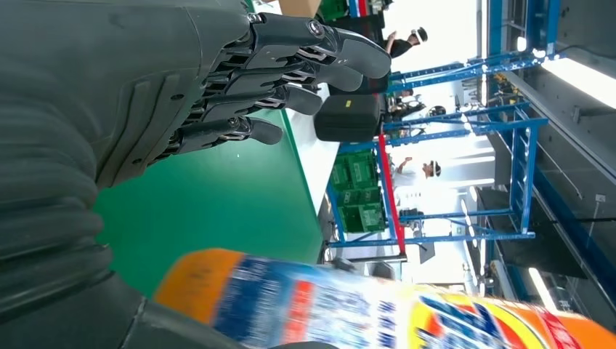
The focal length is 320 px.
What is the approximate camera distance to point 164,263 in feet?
1.31

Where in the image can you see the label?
(349, 305)
